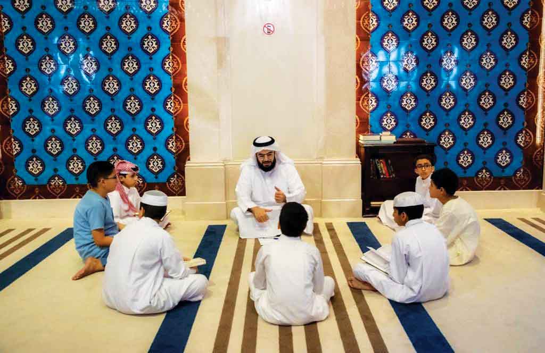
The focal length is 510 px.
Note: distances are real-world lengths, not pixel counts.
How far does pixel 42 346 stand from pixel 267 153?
3.02 metres

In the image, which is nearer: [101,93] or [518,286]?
[518,286]

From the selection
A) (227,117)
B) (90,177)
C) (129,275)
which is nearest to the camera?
(129,275)

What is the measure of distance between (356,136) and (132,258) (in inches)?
151

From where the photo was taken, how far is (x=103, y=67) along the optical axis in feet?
20.6

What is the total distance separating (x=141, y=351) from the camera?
3.16 metres

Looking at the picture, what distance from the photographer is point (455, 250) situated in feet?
15.0

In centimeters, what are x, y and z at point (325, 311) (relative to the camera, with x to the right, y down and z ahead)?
(37, 93, 349)

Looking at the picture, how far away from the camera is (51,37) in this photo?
20.3 feet

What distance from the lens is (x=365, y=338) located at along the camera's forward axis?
328 cm

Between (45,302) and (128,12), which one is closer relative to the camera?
(45,302)

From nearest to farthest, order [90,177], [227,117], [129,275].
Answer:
[129,275] < [90,177] < [227,117]

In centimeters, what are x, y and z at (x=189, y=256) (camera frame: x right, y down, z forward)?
(-80, 77, 491)

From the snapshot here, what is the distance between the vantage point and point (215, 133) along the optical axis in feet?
20.0

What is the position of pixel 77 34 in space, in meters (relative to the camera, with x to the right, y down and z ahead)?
(-2.37, -1.73, 6.19)

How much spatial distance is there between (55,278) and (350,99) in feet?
12.2

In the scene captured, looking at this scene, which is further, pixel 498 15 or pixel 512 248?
pixel 498 15

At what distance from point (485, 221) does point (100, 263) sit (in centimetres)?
427

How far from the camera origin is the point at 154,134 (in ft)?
21.2

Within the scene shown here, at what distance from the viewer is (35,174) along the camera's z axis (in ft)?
21.2

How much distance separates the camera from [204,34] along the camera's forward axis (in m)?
5.89

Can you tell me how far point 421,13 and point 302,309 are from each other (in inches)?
173

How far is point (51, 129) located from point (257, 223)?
9.70ft
